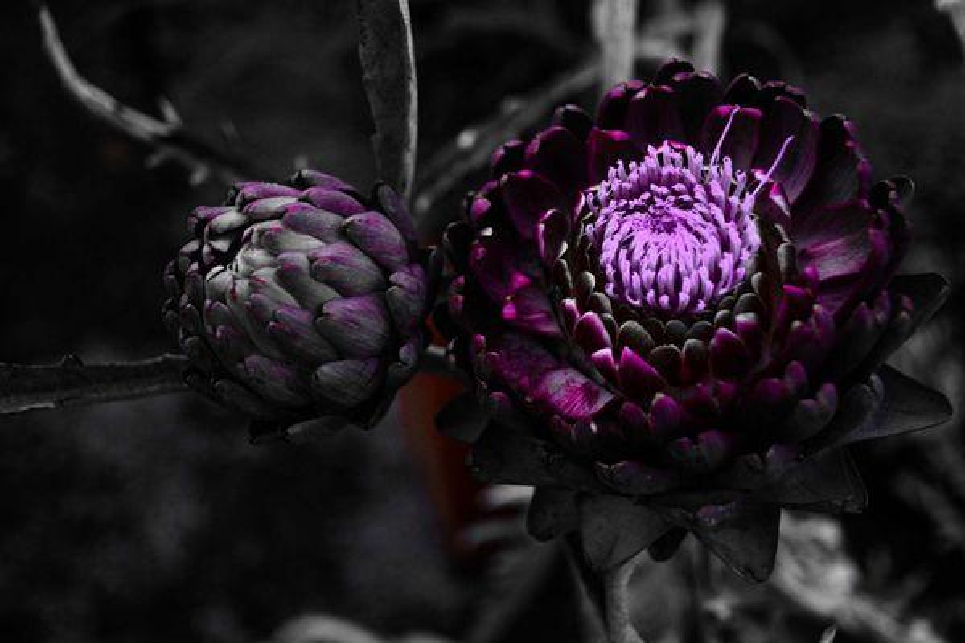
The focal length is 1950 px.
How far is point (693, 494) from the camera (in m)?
0.521
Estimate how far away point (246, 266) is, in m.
0.553
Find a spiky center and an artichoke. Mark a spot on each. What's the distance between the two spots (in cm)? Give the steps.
Spiky center: at (673, 230), depth ≈ 56.2 cm
Artichoke: at (682, 317), depth ≈ 55.3 cm
Gap in the image plane ≈ 2.5 cm
Depth gap = 56.2 - 55.3 = 0.9 cm
Distance = √(gap in the image plane² + depth gap²) = √(2.5² + 0.9²) = 2.7 cm
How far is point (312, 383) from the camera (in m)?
0.555
